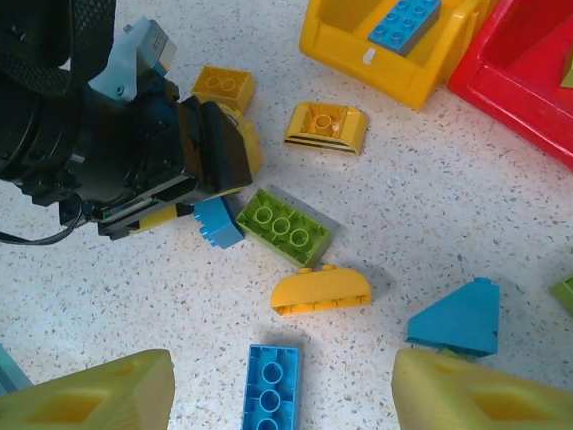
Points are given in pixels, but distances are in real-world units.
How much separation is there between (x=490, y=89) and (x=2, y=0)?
0.276 m

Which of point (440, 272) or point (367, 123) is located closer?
point (440, 272)

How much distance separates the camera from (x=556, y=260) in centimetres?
25.5

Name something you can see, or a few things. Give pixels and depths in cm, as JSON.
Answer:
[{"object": "lime green brick", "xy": [283, 225], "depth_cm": 28.6}, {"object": "blue six-stud brick", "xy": [269, 400], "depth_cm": 23.5}]

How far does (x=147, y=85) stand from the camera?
0.215 meters

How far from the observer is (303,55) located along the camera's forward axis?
0.369 meters

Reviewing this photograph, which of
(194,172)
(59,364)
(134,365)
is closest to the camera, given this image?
(134,365)

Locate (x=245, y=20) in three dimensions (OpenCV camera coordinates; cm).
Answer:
(-4.2, -20.0, 40.4)

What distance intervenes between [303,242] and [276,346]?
0.243 feet

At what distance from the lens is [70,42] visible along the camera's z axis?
13.8 cm

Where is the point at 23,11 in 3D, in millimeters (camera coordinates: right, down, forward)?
(-83, -64, 121)

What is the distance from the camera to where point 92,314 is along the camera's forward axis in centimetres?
30.1

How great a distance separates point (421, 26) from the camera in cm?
33.3

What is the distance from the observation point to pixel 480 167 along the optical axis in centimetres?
29.1

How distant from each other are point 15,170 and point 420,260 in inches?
9.46

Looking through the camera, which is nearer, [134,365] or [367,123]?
[134,365]

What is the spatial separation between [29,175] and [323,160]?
0.209 m

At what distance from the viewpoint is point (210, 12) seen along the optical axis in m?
0.420
